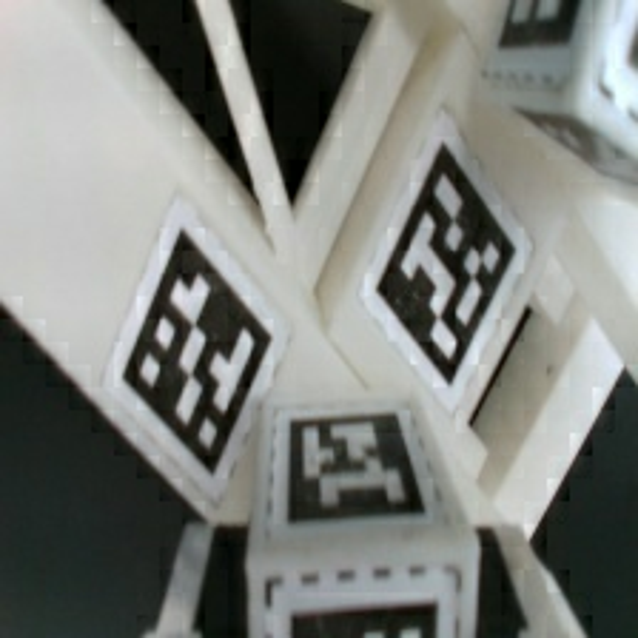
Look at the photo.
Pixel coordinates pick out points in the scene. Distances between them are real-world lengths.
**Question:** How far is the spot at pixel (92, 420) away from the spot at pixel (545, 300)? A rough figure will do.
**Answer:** approximately 186 millimetres

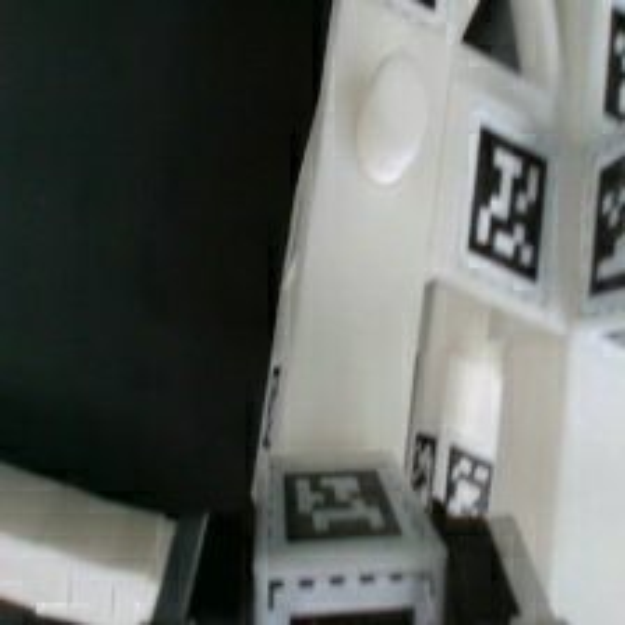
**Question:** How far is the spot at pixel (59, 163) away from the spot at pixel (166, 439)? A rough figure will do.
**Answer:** approximately 92 millimetres

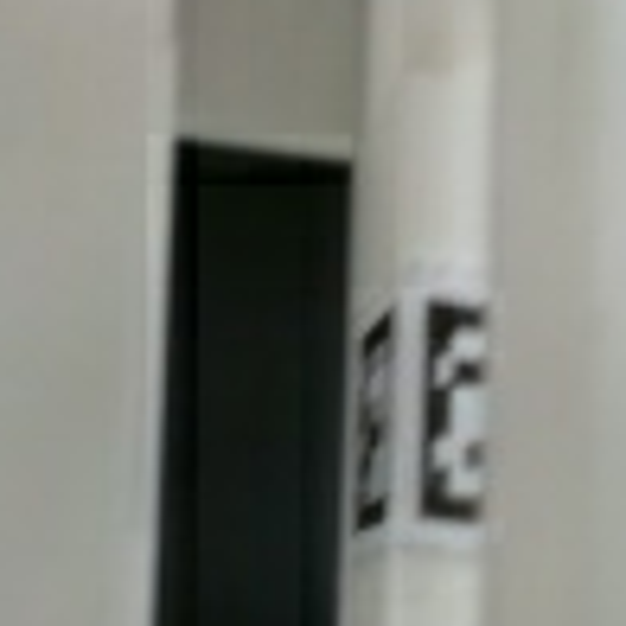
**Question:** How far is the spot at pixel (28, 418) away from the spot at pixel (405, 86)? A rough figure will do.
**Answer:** approximately 97 millimetres

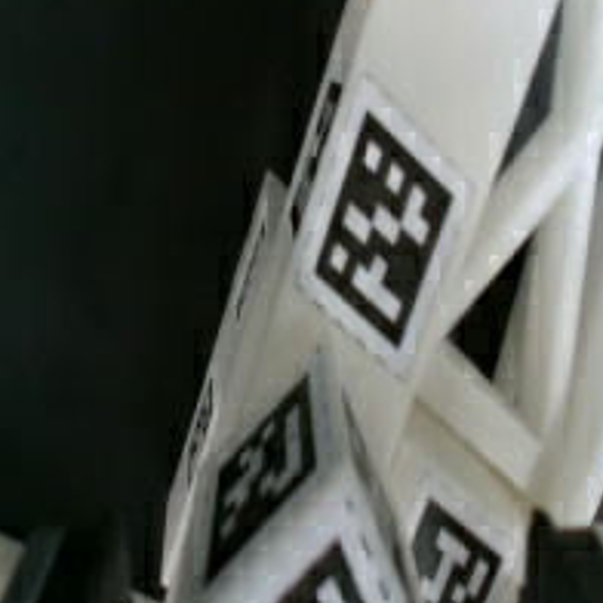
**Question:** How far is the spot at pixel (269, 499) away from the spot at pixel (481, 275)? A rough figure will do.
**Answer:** approximately 65 millimetres

